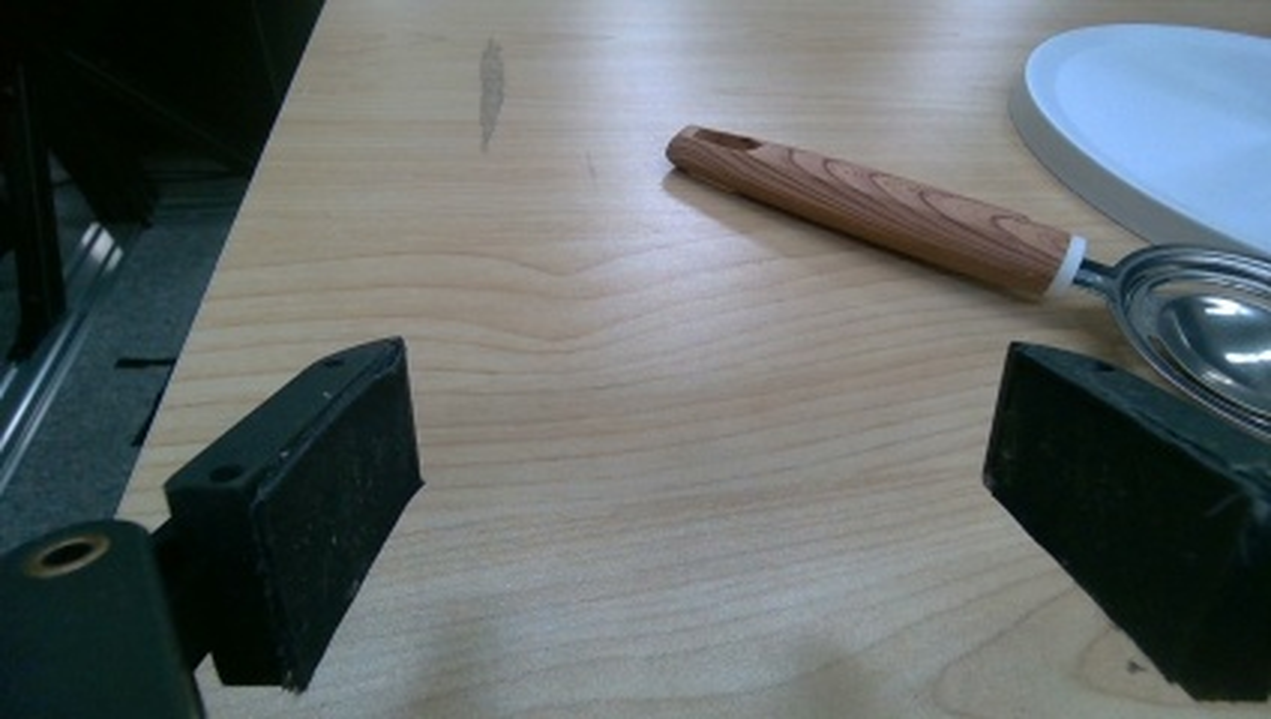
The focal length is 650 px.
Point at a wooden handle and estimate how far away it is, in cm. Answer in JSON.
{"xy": [918, 220], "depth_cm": 18.0}
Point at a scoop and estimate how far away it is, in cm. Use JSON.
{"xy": [1185, 292], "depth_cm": 17.3}
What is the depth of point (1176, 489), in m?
0.07
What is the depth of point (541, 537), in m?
0.13
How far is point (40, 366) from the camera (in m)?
0.93
